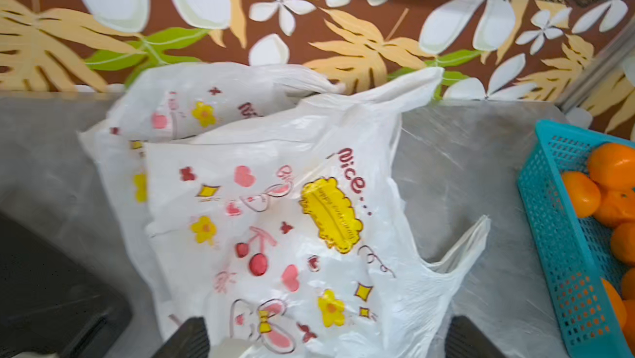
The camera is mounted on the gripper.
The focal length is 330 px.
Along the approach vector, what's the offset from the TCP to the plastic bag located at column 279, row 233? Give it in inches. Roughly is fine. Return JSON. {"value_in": 10}
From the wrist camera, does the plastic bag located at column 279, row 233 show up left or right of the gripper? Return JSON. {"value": "left"}
